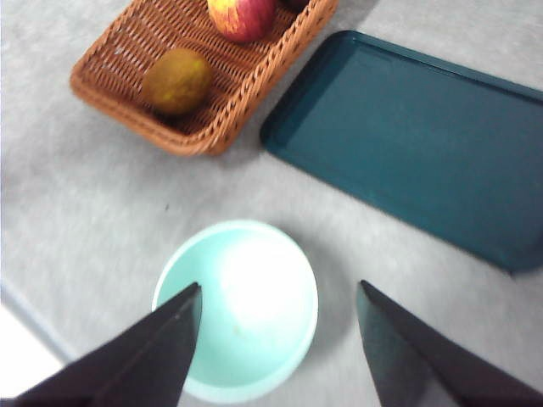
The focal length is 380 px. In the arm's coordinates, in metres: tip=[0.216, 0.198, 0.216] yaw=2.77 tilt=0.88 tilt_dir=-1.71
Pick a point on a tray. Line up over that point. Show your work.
Tray: pixel (430, 139)
Going straight down, the gripper lands at: (345, 355)
Offset right in the image: about 0.087 m
Offset up in the image: about 0.176 m
Image right, in the arm's axes = (cos(yaw), sin(yaw)) = (cos(2.77), sin(2.77)) = (-0.932, 0.363)
Image up, in the arm's axes = (-sin(yaw), cos(yaw)) = (-0.363, -0.932)
Move = offset right * image right + offset up * image up = 0.087 * (-0.932, 0.363) + 0.176 * (-0.363, -0.932) = (-0.145, -0.132) m
Goal = tip + move = (0.216, 0.198) + (-0.145, -0.132) = (0.071, 0.066) m
Distance to move = sqrt((-0.145)^2 + (-0.132)^2) = 0.196 m
Lined up already (within 0.02 m)? 0.196 >= 0.02, so no
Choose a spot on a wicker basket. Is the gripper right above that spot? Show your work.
Wicker basket: pixel (151, 27)
Going straight down, the gripper lands at: (345, 355)
Offset right in the image: about -0.181 m
Offset up in the image: about 0.333 m
Image right, in the arm's axes = (cos(yaw), sin(yaw)) = (cos(2.77), sin(2.77)) = (-0.932, 0.363)
Image up, in the arm's axes = (-sin(yaw), cos(yaw)) = (-0.363, -0.932)
Move = offset right * image right + offset up * image up = -0.181 * (-0.932, 0.363) + 0.333 * (-0.363, -0.932) = (0.048, -0.376) m
Goal = tip + move = (0.216, 0.198) + (0.048, -0.376) = (0.264, -0.178) m
Distance to move = sqrt(0.048^2 + (-0.376)^2) = 0.379 m
Lined up (within 0.02 m)? 0.379 >= 0.02, so no
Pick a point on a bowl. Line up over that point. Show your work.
Bowl: pixel (255, 277)
Going straight down, the gripper lands at: (345, 355)
Offset right in the image: about -0.070 m
Offset up in the image: about 0.062 m
Image right, in the arm's axes = (cos(yaw), sin(yaw)) = (cos(2.77), sin(2.77)) = (-0.932, 0.363)
Image up, in the arm's axes = (-sin(yaw), cos(yaw)) = (-0.363, -0.932)
Move = offset right * image right + offset up * image up = -0.070 * (-0.932, 0.363) + 0.062 * (-0.363, -0.932) = (0.043, -0.083) m
Goal = tip + move = (0.216, 0.198) + (0.043, -0.083) = (0.259, 0.115) m
Distance to move = sqrt(0.043^2 + (-0.083)^2) = 0.093 m
Lined up already (within 0.02 m)? 0.093 >= 0.02, so no
